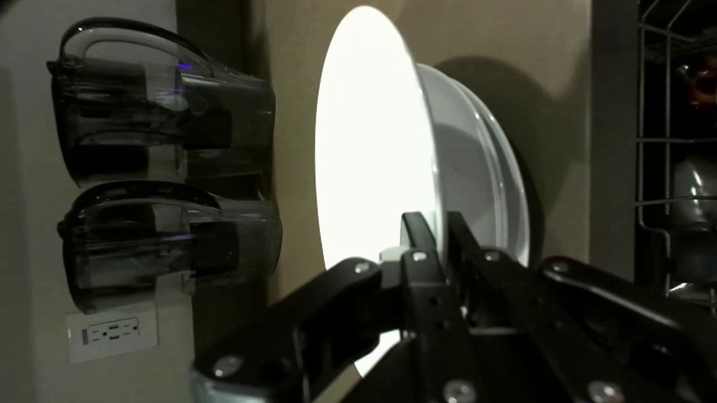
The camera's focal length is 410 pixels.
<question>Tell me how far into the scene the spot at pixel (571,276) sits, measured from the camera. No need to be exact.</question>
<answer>Looks like 5 inches.</answer>
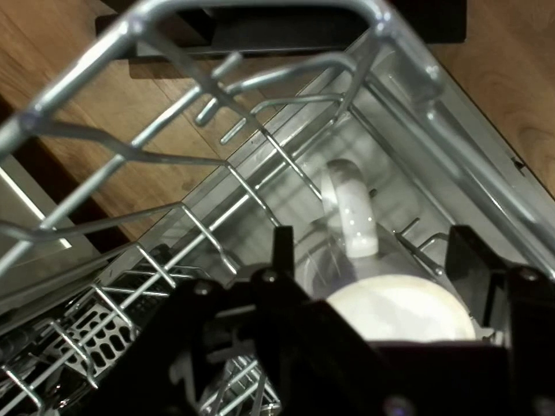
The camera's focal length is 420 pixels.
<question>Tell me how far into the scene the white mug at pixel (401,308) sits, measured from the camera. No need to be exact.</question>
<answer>Looks like 7 inches.</answer>
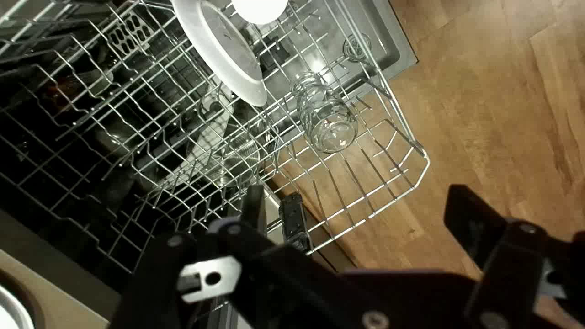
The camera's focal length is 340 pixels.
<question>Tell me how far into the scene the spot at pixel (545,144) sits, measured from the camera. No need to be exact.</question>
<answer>Looks like 56 inches.</answer>
